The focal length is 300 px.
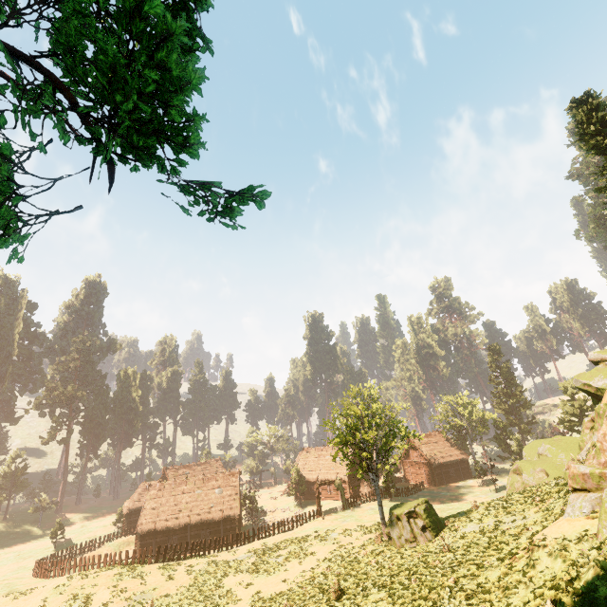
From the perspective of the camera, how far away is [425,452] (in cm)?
5303

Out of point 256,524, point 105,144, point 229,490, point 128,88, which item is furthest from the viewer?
point 256,524

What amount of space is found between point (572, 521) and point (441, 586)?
6003mm

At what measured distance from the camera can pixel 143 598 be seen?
2178cm

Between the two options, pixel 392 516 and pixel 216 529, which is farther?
pixel 216 529

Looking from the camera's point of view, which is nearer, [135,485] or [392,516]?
[392,516]

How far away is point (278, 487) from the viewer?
70312mm

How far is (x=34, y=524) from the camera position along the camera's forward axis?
54.4 m

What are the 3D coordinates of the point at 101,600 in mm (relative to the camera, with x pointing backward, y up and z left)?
(-21547, -21109, 14376)

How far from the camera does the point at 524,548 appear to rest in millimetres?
11664

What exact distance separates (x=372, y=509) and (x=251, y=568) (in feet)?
59.7

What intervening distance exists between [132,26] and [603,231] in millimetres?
81187

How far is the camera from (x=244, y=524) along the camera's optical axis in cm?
4741

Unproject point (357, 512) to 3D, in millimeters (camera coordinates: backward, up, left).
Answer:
(-37250, -25668, -6577)

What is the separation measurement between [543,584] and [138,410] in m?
84.1

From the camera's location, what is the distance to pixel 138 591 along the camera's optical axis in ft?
74.7

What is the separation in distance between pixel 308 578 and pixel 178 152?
26.9 meters

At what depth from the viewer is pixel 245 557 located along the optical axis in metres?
27.9

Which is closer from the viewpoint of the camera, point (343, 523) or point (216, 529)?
point (343, 523)

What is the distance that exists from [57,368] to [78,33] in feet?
279

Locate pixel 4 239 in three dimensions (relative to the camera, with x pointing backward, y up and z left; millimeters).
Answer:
(-4867, 1027, 4799)

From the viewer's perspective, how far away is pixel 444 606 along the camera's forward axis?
11.5m

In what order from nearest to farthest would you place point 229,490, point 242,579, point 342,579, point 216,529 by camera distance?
point 342,579 < point 242,579 < point 216,529 < point 229,490
